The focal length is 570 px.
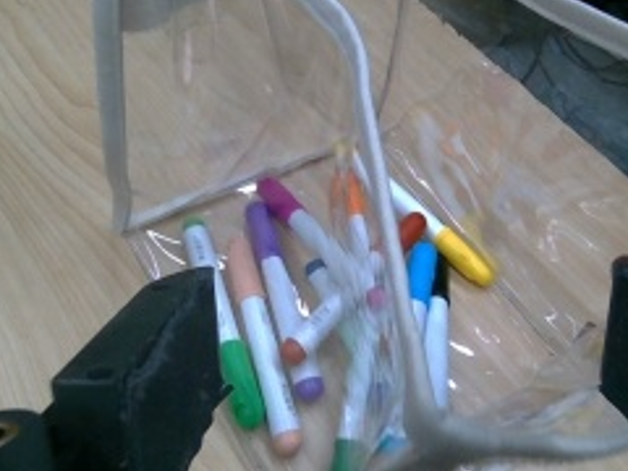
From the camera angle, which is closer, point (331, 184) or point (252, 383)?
point (252, 383)

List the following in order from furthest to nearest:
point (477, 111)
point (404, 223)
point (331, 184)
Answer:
point (477, 111) → point (331, 184) → point (404, 223)

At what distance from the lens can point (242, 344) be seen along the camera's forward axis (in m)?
0.309

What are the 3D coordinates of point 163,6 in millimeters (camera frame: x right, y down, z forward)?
(-61, -94, 243)

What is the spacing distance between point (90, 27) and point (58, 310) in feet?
0.859

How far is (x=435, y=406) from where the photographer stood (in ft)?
0.339

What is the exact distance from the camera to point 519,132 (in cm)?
47.8

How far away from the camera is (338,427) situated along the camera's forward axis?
302 mm

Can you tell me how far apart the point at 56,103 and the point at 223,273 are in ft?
0.621

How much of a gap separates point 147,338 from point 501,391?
0.972 feet

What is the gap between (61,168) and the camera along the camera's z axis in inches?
15.20

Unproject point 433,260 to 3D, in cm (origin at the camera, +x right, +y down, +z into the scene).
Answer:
(7.5, 1.6, 35.1)

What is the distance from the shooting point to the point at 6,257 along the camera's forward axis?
1.117ft

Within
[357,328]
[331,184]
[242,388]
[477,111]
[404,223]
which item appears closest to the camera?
[242,388]

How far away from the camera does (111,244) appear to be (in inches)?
14.00

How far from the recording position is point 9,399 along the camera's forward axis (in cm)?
29.2

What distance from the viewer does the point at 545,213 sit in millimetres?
424

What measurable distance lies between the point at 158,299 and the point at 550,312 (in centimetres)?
33.8

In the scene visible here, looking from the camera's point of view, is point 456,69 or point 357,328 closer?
point 357,328

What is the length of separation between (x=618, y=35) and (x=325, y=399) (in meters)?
0.223

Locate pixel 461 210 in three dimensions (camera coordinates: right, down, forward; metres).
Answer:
(0.109, -0.018, 0.412)

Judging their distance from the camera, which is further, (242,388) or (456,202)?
(456,202)
